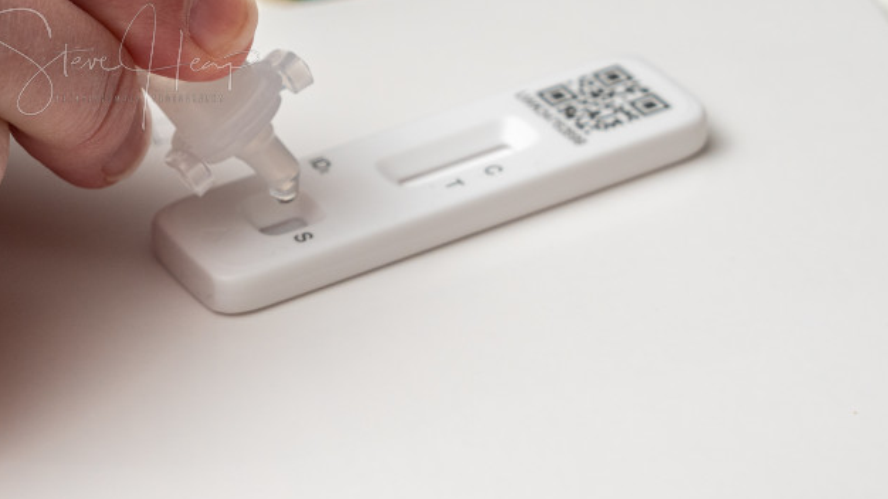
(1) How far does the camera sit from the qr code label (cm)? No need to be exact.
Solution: approx. 29 cm
